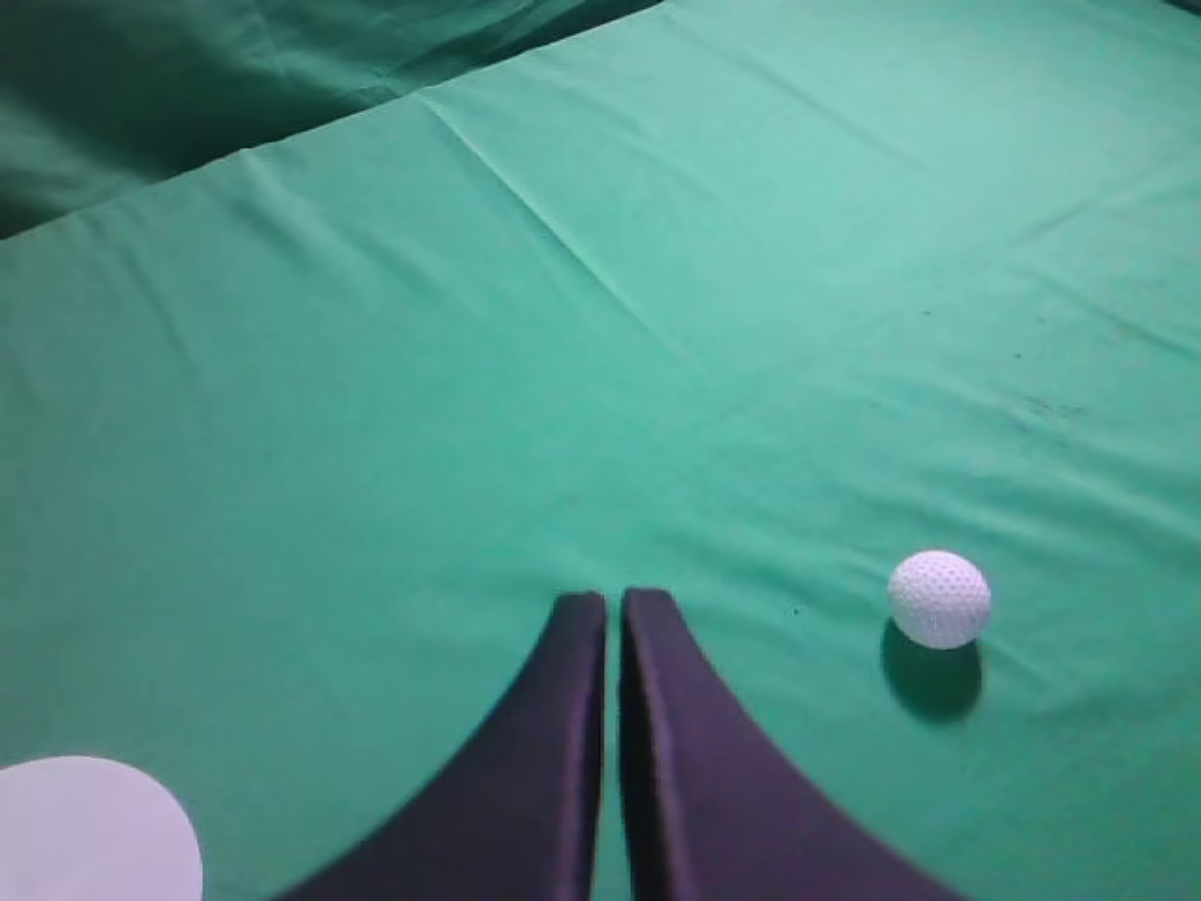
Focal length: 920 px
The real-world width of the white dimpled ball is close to 4 cm.
